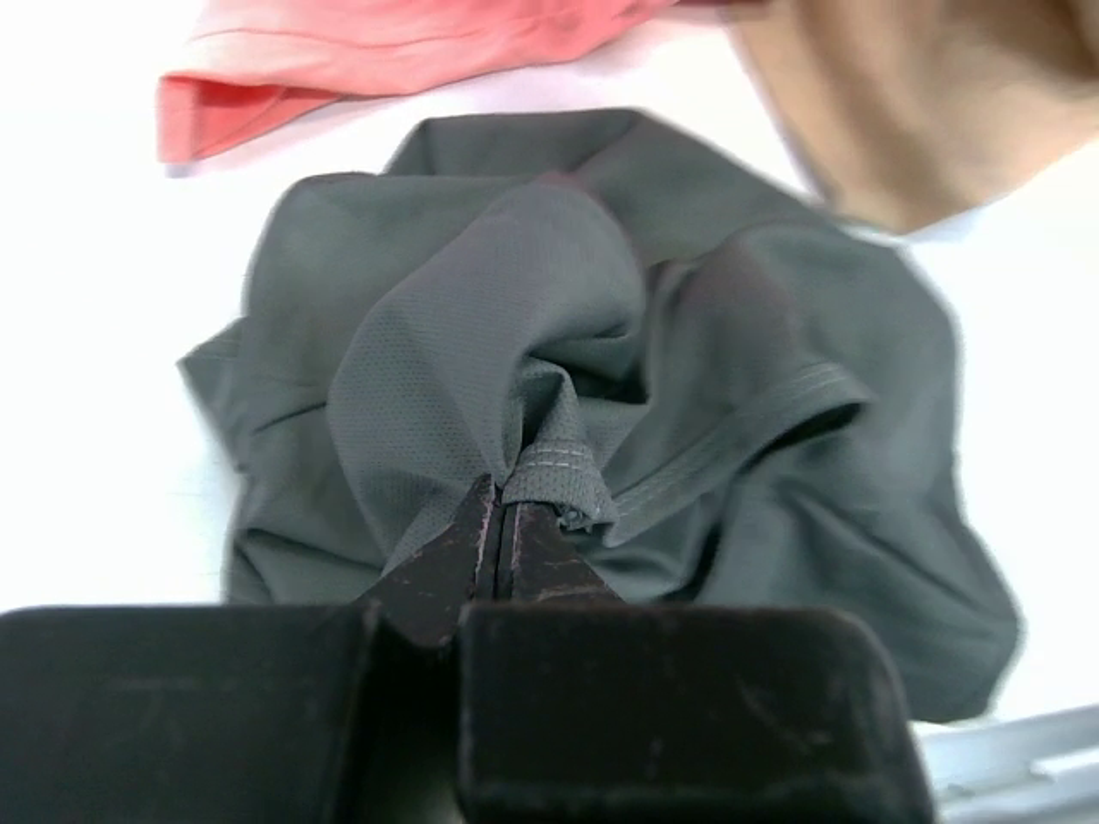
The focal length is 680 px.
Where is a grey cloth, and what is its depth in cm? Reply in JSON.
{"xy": [570, 308], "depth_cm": 15.9}
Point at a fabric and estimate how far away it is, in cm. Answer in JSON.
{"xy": [924, 107], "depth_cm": 30.0}
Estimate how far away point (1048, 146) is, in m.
0.333
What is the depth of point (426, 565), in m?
0.095
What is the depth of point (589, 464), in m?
0.142
